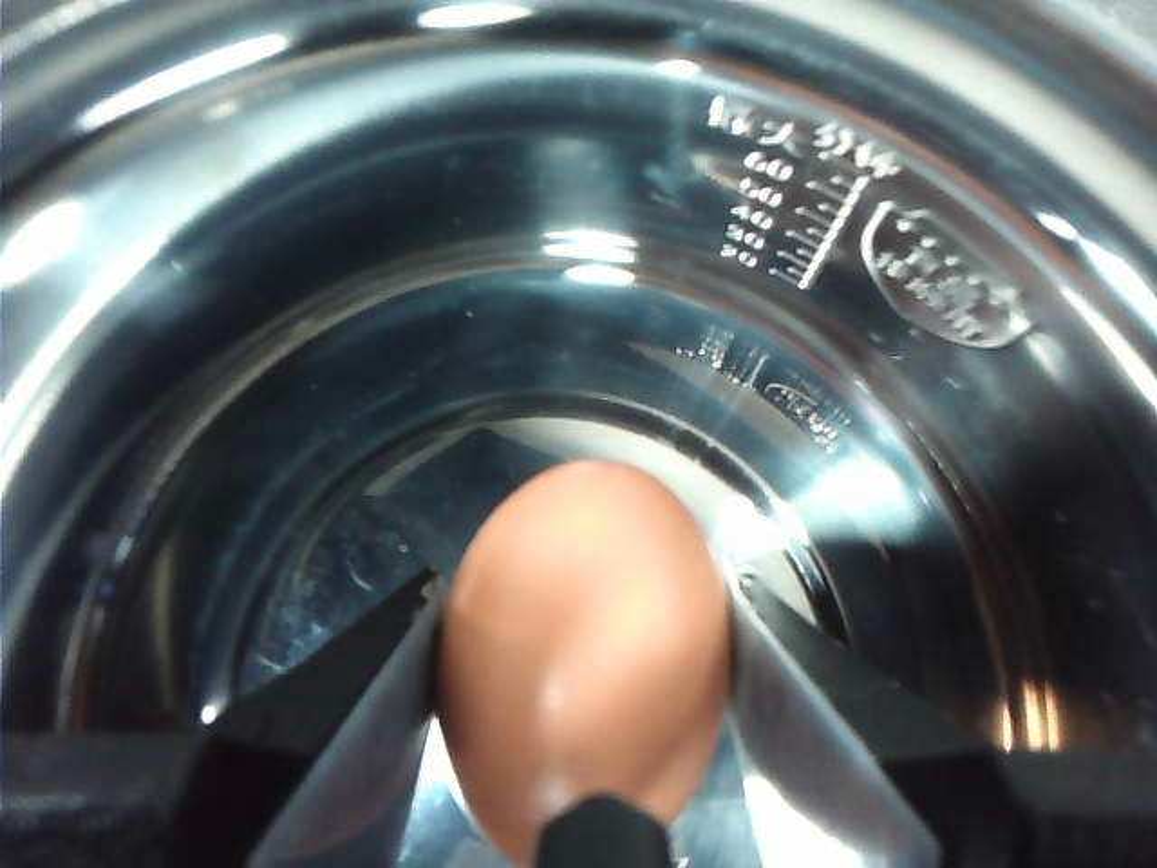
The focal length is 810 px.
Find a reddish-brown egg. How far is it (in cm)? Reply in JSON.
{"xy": [583, 641], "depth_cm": 10.0}
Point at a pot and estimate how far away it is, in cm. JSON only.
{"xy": [543, 179], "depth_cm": 12.9}
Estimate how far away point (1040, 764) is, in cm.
5.9
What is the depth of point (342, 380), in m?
0.152
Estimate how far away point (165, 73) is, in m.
0.100
